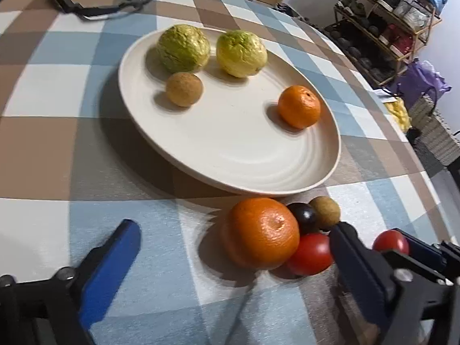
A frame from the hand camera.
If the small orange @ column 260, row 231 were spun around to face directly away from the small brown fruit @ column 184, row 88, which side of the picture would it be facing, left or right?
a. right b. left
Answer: a. right
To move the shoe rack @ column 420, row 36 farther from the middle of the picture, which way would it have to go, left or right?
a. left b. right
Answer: b. right
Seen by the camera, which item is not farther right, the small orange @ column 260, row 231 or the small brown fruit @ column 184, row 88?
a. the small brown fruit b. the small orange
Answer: a. the small brown fruit
